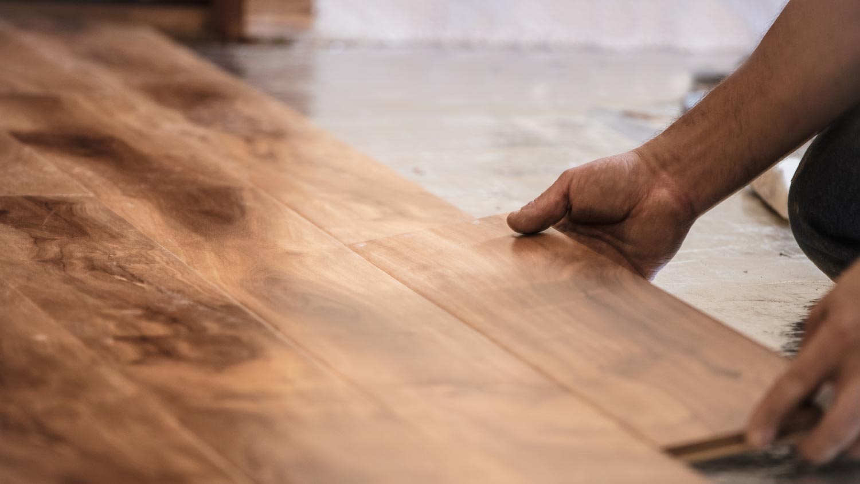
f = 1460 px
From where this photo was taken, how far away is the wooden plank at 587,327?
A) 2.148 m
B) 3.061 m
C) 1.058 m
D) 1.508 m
C)
